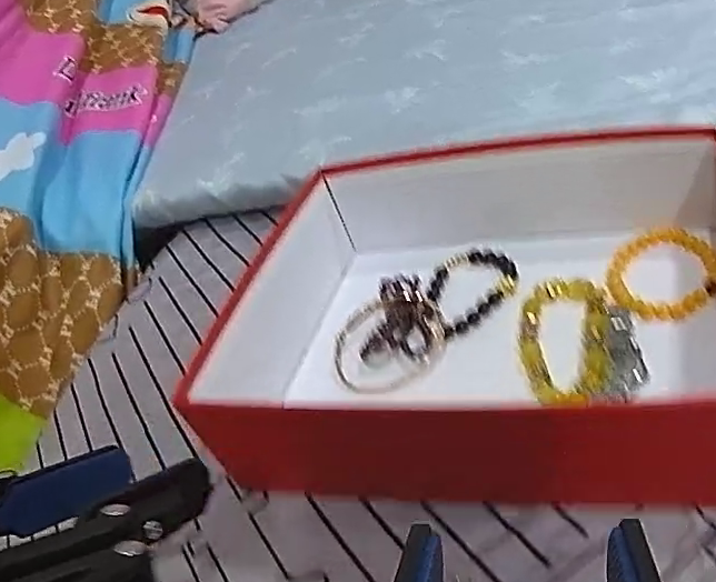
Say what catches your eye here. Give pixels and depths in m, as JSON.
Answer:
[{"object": "box", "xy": [473, 453], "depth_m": 0.242}]

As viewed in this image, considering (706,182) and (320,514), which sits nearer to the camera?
(320,514)

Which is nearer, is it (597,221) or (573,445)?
(573,445)

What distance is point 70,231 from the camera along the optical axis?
561 mm

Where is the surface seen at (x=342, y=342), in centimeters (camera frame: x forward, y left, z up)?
(37.7, 0.8, -2.8)

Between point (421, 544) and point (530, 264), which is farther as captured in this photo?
point (530, 264)

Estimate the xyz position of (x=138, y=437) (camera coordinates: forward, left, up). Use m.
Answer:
(0.384, 0.131, -0.080)

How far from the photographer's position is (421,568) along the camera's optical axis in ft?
0.338

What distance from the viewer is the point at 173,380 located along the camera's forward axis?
1.346 ft

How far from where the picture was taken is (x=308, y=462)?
0.283m

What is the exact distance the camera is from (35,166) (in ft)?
1.875

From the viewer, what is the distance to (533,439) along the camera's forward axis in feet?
0.738

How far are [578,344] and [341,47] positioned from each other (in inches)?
18.19

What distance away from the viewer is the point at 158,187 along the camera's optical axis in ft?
1.837

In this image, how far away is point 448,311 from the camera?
36.5cm

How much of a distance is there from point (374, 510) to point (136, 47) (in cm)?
66.0

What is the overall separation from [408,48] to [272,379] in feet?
1.231

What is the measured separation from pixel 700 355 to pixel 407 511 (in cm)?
14.9
